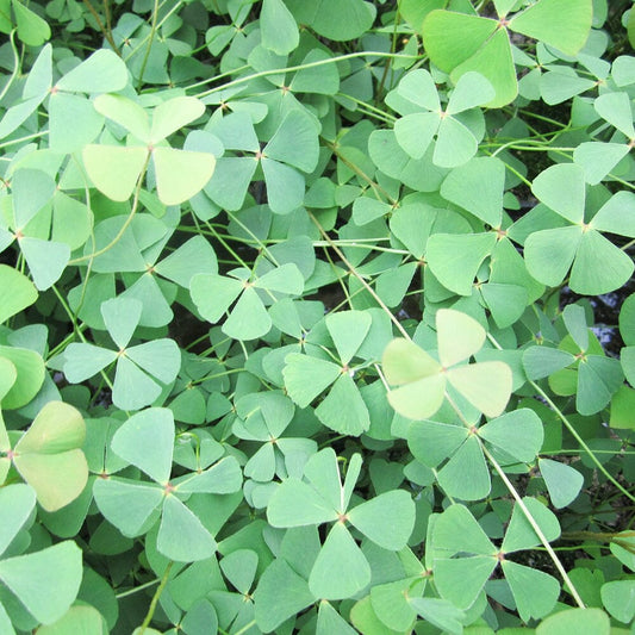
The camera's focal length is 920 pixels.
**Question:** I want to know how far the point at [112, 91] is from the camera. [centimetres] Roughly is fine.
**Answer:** about 19 cm

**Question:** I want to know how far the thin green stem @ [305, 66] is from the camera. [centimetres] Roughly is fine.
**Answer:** about 21 cm

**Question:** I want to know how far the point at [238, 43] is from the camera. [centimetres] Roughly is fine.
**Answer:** about 22 cm

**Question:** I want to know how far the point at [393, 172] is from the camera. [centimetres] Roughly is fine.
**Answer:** about 21 cm

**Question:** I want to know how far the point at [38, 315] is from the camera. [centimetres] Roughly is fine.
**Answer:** about 23 cm

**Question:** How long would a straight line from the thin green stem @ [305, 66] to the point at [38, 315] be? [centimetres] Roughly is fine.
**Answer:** about 9 cm

